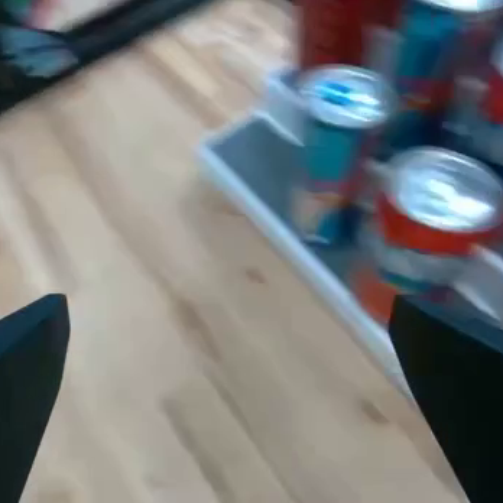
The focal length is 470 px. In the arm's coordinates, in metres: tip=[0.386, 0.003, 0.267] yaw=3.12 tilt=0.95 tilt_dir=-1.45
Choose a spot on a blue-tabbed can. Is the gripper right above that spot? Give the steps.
Blue-tabbed can: pixel (346, 93)
Going straight down, the gripper lands at: (290, 471)
Gap right in the picture: about 0.058 m
Gap up in the picture: about 0.180 m
Picture right, in the arm's axes = (cos(yaw), sin(yaw)) = (cos(3.12), sin(3.12)) = (-1.000, 0.022)
Picture up, in the arm's axes = (-sin(yaw), cos(yaw)) = (-0.022, -1.000)
Move = gap right * picture right + gap up * picture up = 0.058 * (-1.000, 0.022) + 0.180 * (-0.022, -1.000) = (-0.062, -0.179) m
Goal = tip + move = (0.386, 0.003) + (-0.062, -0.179) = (0.324, -0.176) m
Distance to move = sqrt((-0.062)^2 + (-0.179)^2) = 0.189 m
Lined up (within 0.02 m)? 0.189 >= 0.02, so no
